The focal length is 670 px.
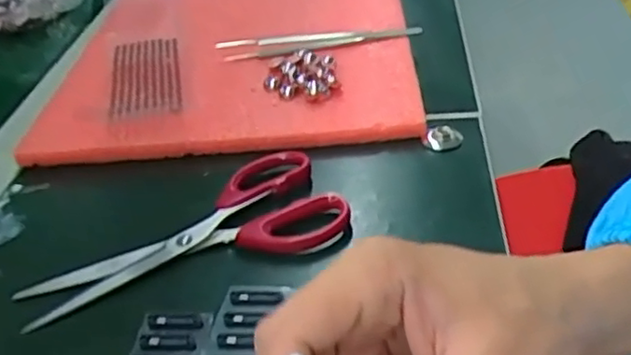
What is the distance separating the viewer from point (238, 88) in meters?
0.472

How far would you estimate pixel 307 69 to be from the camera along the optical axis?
0.467 metres

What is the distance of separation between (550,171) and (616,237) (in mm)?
630

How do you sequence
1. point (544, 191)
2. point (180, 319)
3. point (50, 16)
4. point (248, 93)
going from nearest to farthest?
1. point (180, 319)
2. point (248, 93)
3. point (50, 16)
4. point (544, 191)

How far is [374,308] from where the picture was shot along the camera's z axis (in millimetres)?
218

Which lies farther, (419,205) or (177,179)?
(177,179)

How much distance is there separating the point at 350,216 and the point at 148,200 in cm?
14.3

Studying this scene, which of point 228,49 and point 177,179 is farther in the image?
point 228,49

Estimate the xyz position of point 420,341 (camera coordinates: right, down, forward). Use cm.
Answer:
(3.5, 5.4, 22.1)

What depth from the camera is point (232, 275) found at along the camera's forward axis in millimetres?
341

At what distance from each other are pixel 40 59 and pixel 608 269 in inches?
23.43

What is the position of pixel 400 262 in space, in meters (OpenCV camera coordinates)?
(0.029, 0.028, 0.225)

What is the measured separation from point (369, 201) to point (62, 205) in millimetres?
203

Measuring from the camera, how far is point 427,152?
411 mm

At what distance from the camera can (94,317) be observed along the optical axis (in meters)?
0.326

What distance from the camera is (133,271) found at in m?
0.346

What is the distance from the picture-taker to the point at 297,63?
0.475 metres

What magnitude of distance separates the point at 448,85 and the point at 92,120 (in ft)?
0.795

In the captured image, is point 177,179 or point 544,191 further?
point 544,191

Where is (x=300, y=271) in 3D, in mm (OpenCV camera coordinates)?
(-8, 48, 344)

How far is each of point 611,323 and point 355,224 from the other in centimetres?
14.8

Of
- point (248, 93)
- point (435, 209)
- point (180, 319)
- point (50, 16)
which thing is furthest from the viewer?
point (50, 16)

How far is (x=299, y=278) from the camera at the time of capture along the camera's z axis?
0.337 meters
